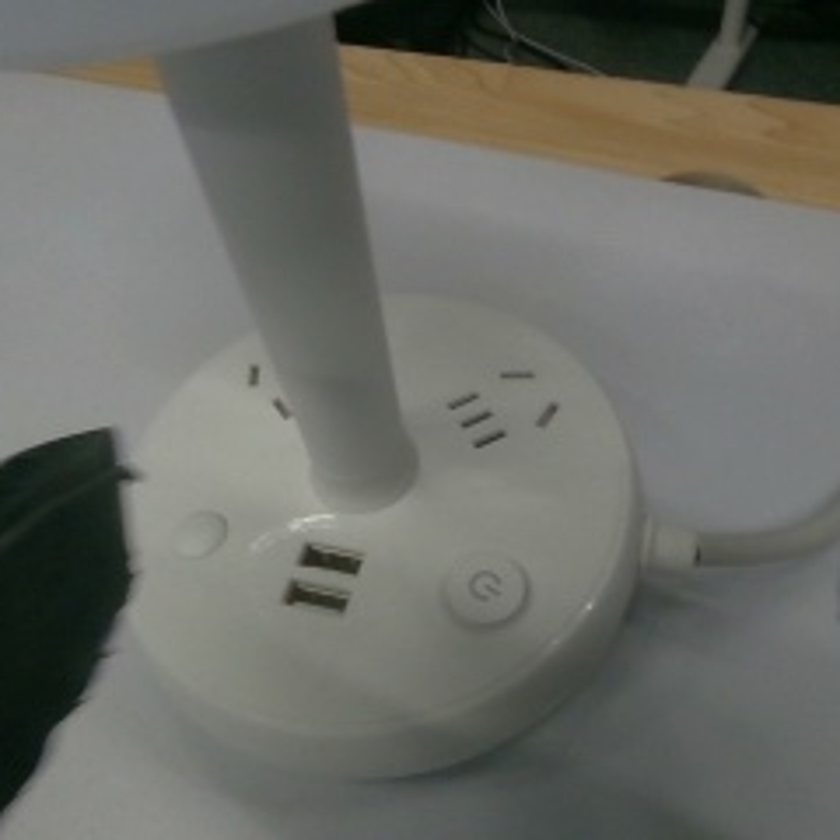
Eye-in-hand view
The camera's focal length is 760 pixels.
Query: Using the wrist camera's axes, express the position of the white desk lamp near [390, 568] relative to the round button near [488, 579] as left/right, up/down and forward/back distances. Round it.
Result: left 2 centimetres, up 0 centimetres, forward 0 centimetres
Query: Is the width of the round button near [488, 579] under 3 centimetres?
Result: yes
